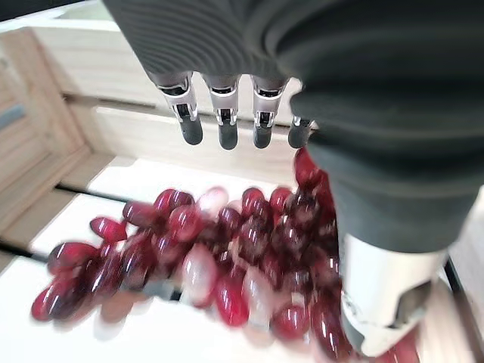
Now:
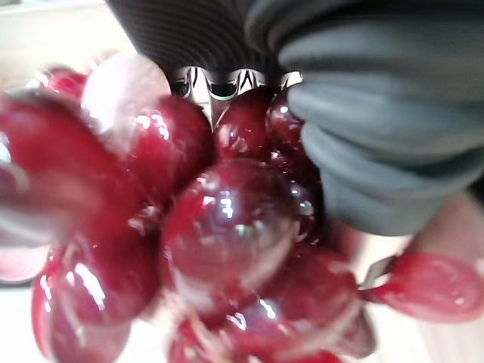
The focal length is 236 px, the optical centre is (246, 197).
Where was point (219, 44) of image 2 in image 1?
on the gripper
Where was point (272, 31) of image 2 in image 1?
on the gripper
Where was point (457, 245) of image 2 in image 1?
out of view
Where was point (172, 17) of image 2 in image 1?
on the gripper
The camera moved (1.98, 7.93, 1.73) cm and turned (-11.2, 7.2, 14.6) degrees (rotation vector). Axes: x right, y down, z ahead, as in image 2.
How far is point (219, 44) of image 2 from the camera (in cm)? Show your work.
In image 1: it moves with the camera, so can't triangulate
Estimated depth ≈ 6.8 cm
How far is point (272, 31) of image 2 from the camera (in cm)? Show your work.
In image 1: it moves with the camera, so can't triangulate
Estimated depth ≈ 5.1 cm
